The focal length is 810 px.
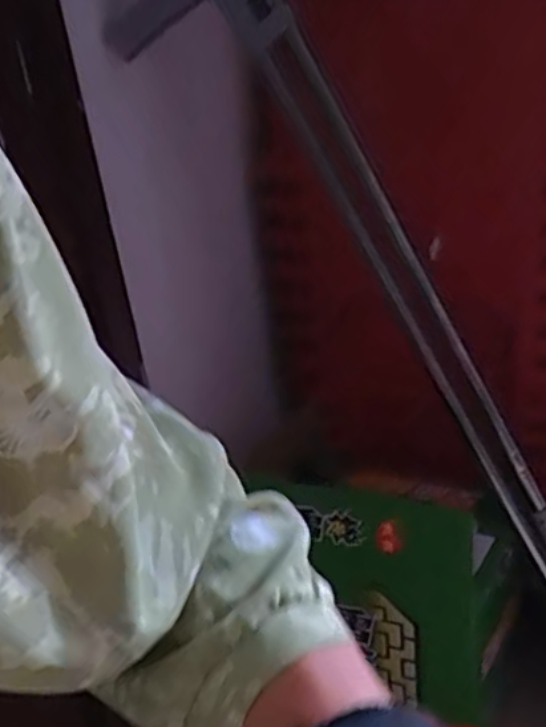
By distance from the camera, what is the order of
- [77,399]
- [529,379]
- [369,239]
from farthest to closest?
[529,379] > [369,239] > [77,399]

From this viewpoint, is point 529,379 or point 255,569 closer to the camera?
point 255,569

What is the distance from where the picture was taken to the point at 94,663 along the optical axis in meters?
0.27

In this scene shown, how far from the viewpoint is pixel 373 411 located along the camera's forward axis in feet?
3.24

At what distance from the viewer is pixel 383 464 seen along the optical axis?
3.401 ft

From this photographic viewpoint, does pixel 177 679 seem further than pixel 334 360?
No

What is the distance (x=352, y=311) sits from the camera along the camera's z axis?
0.92 metres

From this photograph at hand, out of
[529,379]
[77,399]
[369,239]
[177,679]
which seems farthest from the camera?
[529,379]

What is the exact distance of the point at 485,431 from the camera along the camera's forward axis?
0.85m

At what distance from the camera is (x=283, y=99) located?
2.703 ft

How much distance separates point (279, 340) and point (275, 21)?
1.260ft

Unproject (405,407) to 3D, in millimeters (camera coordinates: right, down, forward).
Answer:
(151, 52, 923)

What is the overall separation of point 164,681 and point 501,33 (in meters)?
0.81

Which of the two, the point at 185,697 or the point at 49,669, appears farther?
the point at 185,697

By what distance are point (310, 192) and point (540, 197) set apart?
0.25 meters

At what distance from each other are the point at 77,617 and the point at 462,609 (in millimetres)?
714

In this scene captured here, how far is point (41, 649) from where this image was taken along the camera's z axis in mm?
253

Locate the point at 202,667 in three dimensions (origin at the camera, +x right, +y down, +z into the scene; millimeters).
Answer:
(-28, 114, 292)

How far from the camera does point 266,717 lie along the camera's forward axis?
0.883 feet

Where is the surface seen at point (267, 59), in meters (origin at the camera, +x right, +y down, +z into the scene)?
(0.001, -0.256, 0.817)

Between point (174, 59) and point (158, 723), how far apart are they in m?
0.78

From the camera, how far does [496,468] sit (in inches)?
33.81

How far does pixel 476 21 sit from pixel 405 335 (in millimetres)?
351
